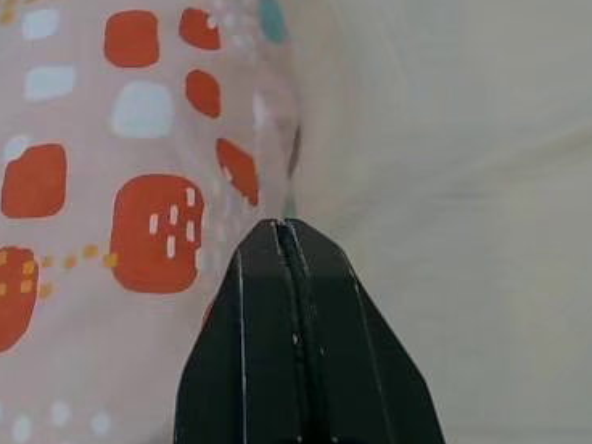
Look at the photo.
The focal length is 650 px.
the point at (x=271, y=372) depth from viewpoint:
7.6 centimeters
depth at the point at (x=332, y=263):
9.1 centimeters
nearer of the point at (x=31, y=380) and the point at (x=552, y=205):
The point at (x=31, y=380)
the point at (x=306, y=259)–the point at (x=509, y=79) distance:
25.3 centimeters
